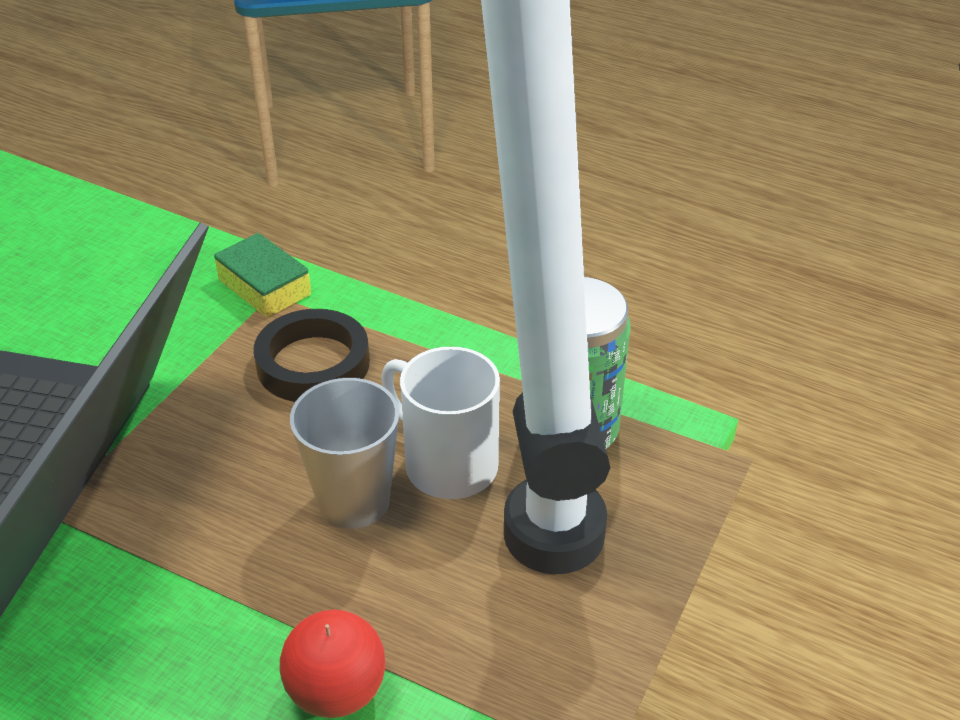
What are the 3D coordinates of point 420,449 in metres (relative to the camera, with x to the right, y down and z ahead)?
(-0.048, 0.072, 0.935)

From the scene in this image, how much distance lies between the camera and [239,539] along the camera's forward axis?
36.65 inches

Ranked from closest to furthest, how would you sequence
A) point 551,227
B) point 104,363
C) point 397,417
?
1. point 551,227
2. point 104,363
3. point 397,417

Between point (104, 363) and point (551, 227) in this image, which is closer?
point (551, 227)

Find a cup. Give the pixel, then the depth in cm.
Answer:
[348, 426], 94.9 cm

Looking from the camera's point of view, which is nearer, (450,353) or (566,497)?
(566,497)

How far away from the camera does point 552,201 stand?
0.688m

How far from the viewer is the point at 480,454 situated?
0.939 meters

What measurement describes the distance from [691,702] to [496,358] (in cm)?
89.2

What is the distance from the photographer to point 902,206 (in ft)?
8.975

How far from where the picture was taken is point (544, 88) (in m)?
0.638

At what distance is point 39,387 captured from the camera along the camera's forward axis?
41.20 inches

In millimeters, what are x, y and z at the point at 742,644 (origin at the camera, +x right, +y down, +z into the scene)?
(413, 448, 1831)

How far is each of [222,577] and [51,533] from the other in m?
0.148

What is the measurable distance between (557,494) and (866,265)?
191.7 cm

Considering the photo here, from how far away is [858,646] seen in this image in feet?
5.998

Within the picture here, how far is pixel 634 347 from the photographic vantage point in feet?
7.746

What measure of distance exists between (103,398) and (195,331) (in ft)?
0.947
